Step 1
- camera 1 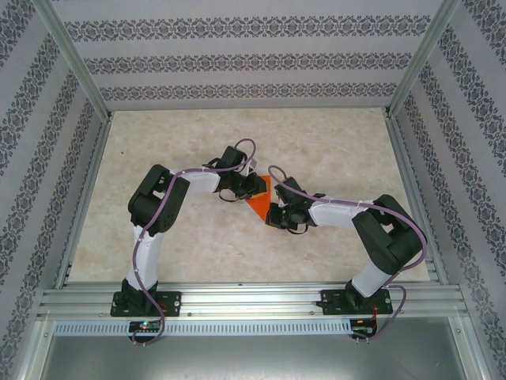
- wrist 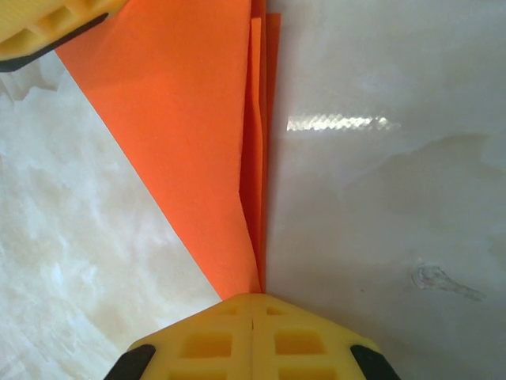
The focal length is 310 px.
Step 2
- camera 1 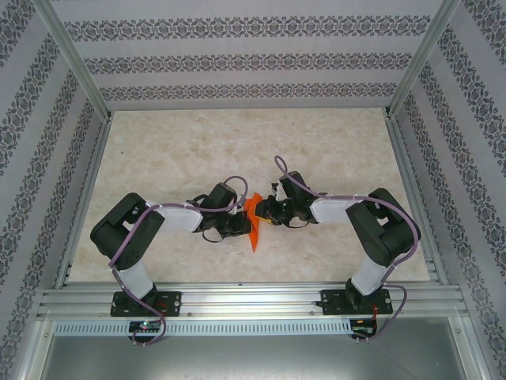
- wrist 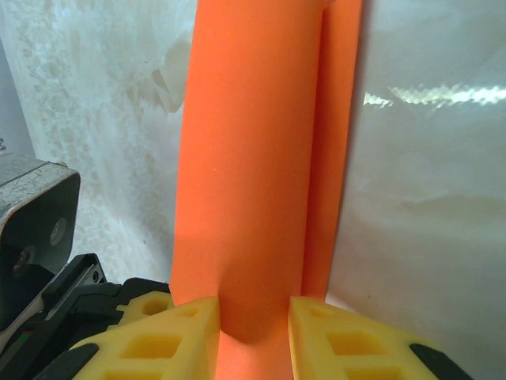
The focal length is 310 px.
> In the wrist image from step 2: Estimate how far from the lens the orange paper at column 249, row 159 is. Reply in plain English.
Maybe 7.8 centimeters.
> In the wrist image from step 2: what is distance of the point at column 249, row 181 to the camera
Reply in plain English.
Somewhere near 7.9 centimeters.
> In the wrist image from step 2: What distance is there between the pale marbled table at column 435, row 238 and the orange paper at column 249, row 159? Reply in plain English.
Around 4.7 centimeters.
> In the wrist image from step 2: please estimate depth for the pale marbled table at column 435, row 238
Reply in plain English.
The camera is 7.0 centimeters from the pale marbled table at column 435, row 238.
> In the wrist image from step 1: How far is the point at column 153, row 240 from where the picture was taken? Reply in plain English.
It's about 10.9 centimeters away.
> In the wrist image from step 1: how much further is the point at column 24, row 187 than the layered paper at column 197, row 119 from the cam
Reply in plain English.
By about 5.9 centimeters.
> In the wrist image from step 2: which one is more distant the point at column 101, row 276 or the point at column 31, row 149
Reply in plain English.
It's the point at column 31, row 149.
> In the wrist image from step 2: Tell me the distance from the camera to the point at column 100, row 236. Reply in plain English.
That's 31.2 centimeters.
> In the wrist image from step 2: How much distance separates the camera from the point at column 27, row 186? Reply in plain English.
Estimated at 8.4 centimeters.
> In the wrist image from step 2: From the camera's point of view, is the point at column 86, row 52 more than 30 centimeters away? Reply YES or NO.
NO
